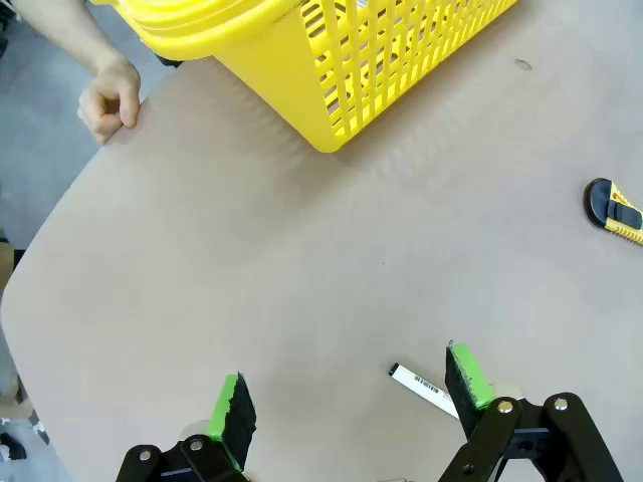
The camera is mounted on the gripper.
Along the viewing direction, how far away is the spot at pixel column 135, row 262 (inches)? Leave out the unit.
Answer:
11
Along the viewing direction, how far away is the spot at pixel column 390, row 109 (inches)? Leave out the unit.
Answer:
10
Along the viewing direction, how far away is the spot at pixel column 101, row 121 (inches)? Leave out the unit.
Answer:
12
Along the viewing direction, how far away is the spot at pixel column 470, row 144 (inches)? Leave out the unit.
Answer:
10
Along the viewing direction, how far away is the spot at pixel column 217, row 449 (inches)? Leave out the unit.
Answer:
3
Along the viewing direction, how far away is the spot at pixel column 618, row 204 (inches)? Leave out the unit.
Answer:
8
